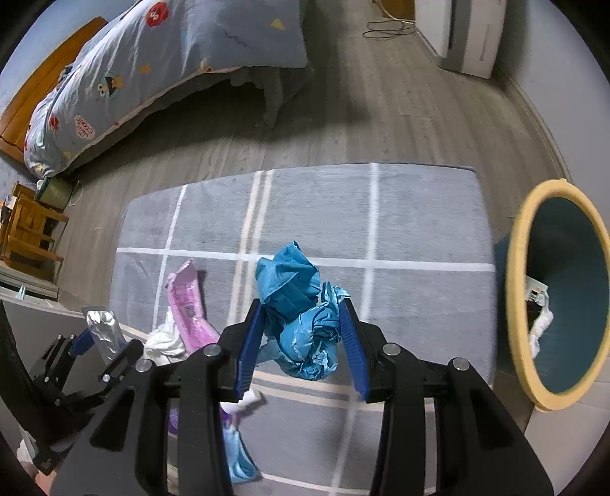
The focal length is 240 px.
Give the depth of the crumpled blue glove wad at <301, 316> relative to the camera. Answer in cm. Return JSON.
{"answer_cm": 11.0}
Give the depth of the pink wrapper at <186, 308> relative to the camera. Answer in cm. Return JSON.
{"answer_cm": 22.1}
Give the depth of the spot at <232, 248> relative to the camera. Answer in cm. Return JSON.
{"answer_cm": 24.8}
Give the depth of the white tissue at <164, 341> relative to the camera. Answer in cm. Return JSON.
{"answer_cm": 23.4}
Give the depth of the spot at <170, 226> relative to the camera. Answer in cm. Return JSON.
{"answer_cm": 28.1}
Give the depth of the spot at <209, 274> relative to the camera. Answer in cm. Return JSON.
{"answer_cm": 24.7}
